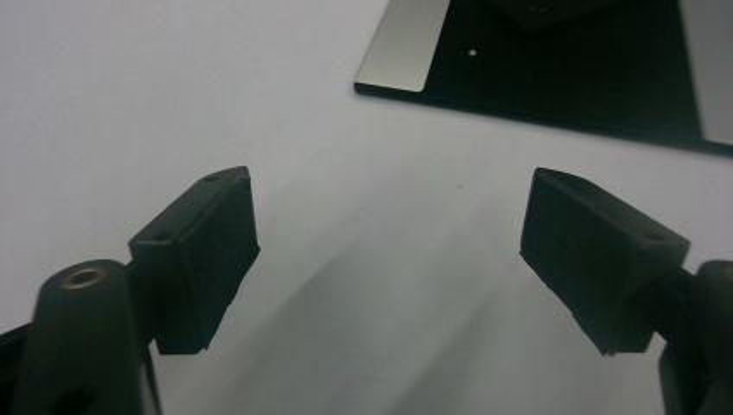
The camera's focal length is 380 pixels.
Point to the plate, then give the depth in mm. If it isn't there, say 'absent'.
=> (560,89), 155 millimetres
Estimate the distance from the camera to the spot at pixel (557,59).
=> The depth is 165 millimetres.
